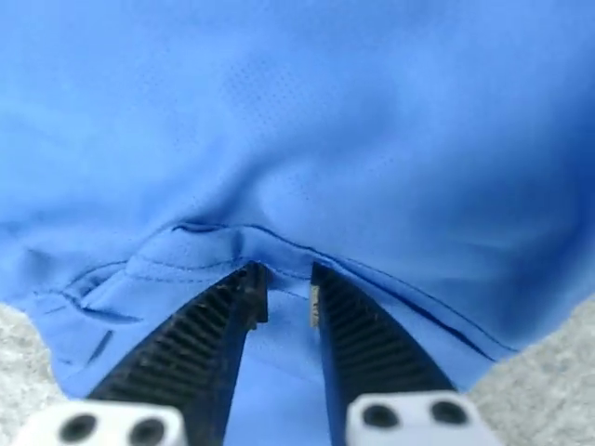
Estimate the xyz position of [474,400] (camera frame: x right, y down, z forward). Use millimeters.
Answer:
(65, 66, 151)

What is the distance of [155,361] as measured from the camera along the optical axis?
9.0 centimetres

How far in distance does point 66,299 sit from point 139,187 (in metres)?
0.04

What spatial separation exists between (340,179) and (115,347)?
92 mm

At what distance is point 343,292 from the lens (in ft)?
0.37

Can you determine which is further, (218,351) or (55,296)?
(55,296)

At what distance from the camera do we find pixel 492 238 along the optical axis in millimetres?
119

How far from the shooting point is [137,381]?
8.5 centimetres

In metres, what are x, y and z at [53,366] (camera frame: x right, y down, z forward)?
(-0.080, 0.050, 0.142)

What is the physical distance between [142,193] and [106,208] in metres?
0.01

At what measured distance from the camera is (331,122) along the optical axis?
10.8 cm

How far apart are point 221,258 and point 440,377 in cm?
6.9

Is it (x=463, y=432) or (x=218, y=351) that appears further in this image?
(x=218, y=351)

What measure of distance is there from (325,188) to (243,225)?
2.7cm

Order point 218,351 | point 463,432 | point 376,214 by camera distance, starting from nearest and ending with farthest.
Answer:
point 463,432, point 218,351, point 376,214

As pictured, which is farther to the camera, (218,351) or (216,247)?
(216,247)

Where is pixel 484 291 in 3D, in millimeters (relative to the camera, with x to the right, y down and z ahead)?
(57, 22, 126)

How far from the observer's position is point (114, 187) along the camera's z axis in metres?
0.12

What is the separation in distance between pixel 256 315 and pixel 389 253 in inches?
1.68

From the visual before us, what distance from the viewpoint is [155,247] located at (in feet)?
0.41

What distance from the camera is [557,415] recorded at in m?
0.15

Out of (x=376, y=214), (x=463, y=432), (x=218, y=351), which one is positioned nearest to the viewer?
(x=463, y=432)

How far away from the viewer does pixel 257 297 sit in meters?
0.12
